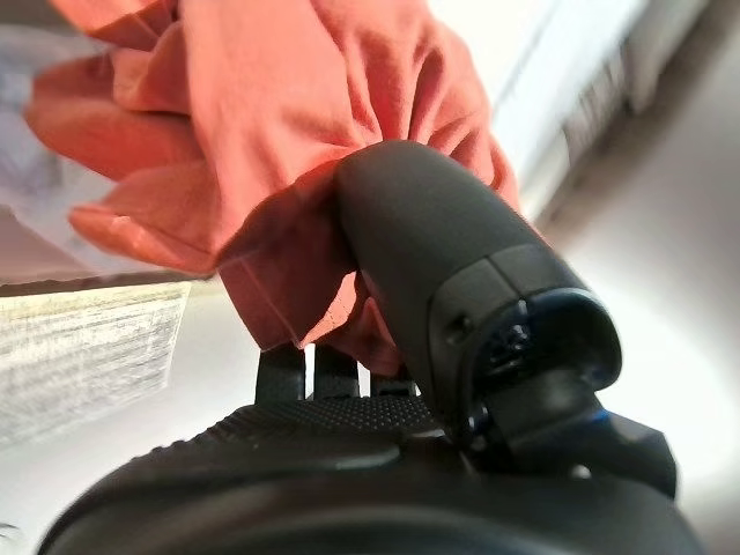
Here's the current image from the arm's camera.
### Compute the depth of pixel <86, 474> in camera coordinates.
Roughly 4.3 ft

### Checking: how far is pixel <546, 205> from my camera right now?
Roughly 5.5 ft

### Length of the straight line joining pixel <86, 474> and pixel <546, 205>?
Roughly 7.2 ft

